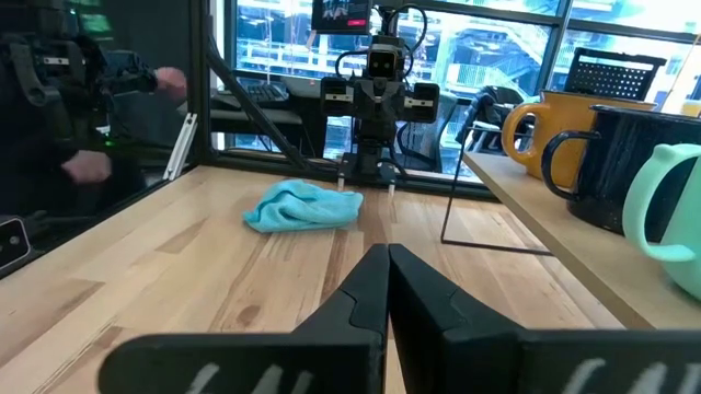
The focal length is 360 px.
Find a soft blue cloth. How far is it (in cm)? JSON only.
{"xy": [298, 207], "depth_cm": 52.5}
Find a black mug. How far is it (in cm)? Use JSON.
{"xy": [629, 130], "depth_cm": 25.2}
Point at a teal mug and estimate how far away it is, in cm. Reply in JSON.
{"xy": [677, 251], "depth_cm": 18.4}
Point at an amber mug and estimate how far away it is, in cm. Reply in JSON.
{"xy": [563, 113], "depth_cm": 36.8}
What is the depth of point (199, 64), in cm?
68.2
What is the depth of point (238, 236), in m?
0.49
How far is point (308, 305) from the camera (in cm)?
37.4
